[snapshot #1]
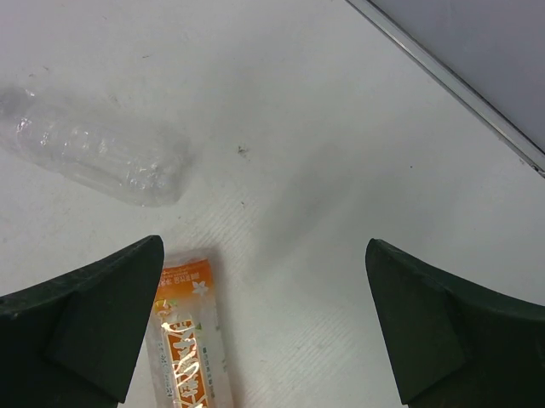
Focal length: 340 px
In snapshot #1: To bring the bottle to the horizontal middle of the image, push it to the right.
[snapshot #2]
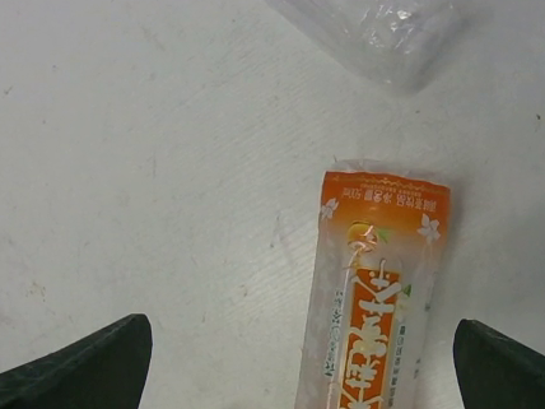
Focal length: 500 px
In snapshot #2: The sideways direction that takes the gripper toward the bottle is right.
